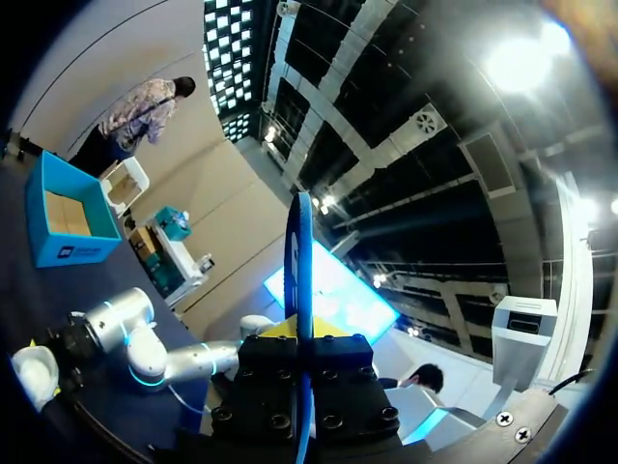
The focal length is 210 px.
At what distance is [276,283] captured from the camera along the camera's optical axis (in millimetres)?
1789

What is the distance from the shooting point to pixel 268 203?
2.311 metres

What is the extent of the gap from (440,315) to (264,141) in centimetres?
901.5

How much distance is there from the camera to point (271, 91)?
206.89 inches

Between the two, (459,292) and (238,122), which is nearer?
(459,292)

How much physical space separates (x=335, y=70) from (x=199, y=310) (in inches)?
195.94

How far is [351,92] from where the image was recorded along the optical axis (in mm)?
3619

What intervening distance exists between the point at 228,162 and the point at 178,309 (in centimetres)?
188.8

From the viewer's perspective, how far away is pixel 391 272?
6.431m

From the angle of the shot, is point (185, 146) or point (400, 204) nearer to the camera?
point (185, 146)

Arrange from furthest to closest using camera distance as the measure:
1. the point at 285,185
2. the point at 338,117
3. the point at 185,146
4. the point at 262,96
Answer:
the point at 285,185 → the point at 262,96 → the point at 338,117 → the point at 185,146

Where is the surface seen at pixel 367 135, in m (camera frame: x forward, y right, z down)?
(4.140, 1.374, -2.306)

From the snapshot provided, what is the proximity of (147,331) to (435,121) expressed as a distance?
4331 millimetres

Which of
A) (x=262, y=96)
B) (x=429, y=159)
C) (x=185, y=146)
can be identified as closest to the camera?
(x=185, y=146)

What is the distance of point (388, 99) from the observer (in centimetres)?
310.2

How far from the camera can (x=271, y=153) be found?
7.238 meters

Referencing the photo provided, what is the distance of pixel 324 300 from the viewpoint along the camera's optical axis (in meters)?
1.588

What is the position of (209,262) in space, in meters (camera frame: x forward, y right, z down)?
(1.815, -0.955, 0.251)

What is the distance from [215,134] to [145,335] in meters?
2.763

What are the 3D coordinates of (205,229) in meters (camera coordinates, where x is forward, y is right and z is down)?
(2.105, -1.153, -0.079)

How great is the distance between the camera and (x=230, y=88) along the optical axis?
4521 mm

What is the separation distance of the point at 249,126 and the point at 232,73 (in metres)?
2.456

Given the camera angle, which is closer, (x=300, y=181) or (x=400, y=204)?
(x=400, y=204)
